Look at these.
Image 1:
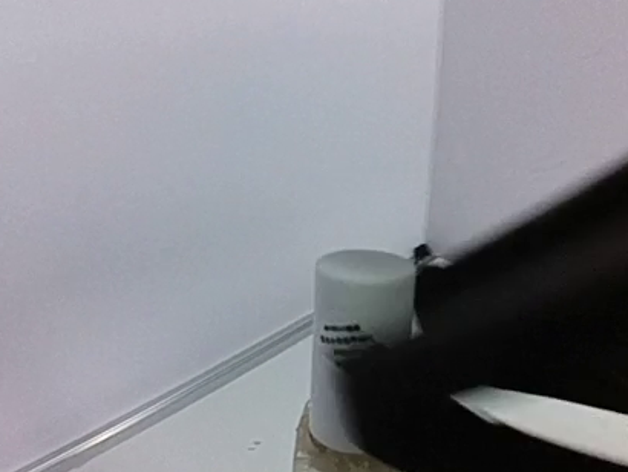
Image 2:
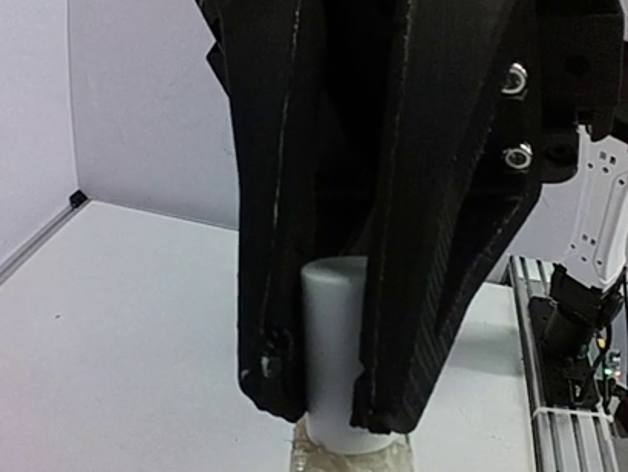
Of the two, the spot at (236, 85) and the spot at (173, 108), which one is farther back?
The spot at (173, 108) sits farther back.
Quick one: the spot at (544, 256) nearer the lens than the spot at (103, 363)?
no
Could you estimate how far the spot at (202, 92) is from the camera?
Around 0.742 m.
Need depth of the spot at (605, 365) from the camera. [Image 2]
I'd estimate 0.573 m.
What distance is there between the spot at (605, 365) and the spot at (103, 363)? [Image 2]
About 0.608 m.
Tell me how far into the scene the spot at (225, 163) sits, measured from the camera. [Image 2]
Depth: 0.792 m.
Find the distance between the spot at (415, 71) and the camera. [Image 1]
It's roughly 0.756 m from the lens.
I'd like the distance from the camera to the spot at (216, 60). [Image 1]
I'd say 0.516 m.
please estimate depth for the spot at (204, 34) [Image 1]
Looks like 0.495 m.
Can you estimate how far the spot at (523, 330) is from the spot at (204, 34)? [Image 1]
They're about 0.506 m apart.
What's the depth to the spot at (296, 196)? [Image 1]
That's 0.670 m.
